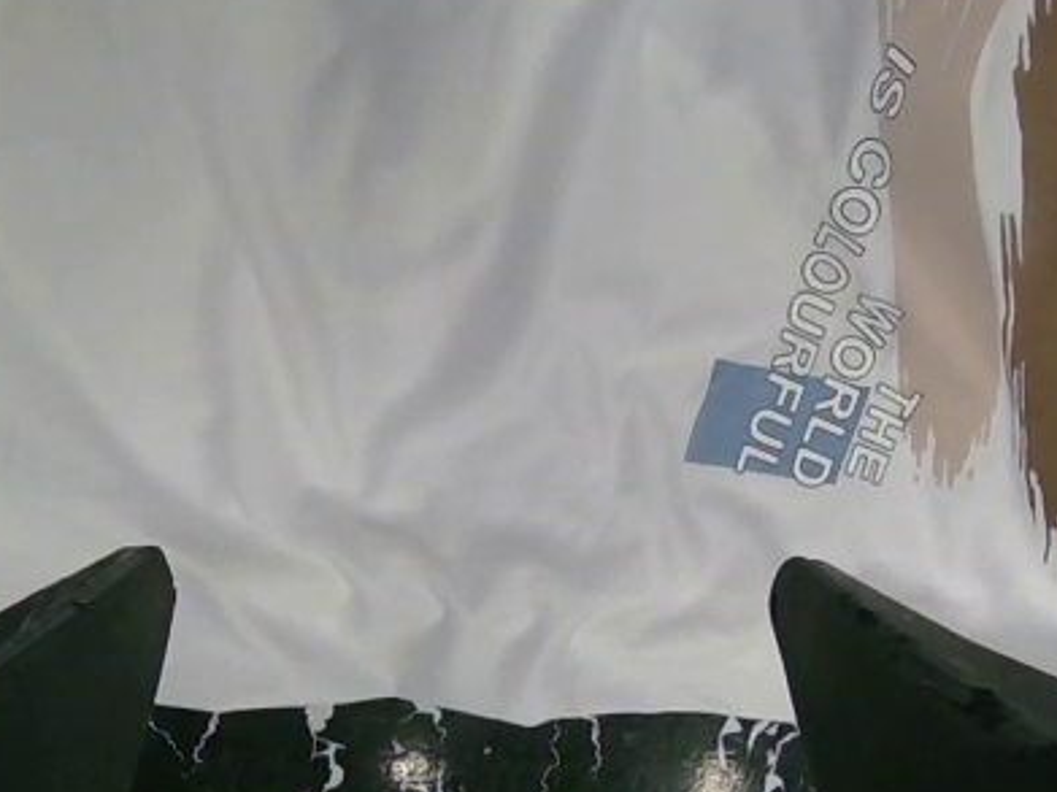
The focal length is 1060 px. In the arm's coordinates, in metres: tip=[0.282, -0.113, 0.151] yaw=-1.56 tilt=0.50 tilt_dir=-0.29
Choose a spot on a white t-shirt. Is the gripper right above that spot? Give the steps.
White t-shirt: pixel (493, 220)
Going straight down, the gripper lands at: (395, 319)
Offset right in the picture ≈ 0.025 m
Offset up in the picture ≈ 0.026 m
Picture right, in the arm's axes = (cos(yaw), sin(yaw)) = (cos(-1.56), sin(-1.56)) = (0.011, -1.000)
Picture up, in the arm's axes = (-sin(yaw), cos(yaw)) = (1.000, 0.011)
Move = offset right × picture right + offset up × picture up = 0.025 × (0.011, -1.000) + 0.026 × (1.000, 0.011) = (0.026, -0.025) m
Target = tip + move = (0.282, -0.113) + (0.026, -0.025) = (0.308, -0.138) m
Length of the move = √(0.026² + (-0.025)²) = 0.036 m
Lined up (within 0.02 m)? 0.036 ≥ 0.02, so no
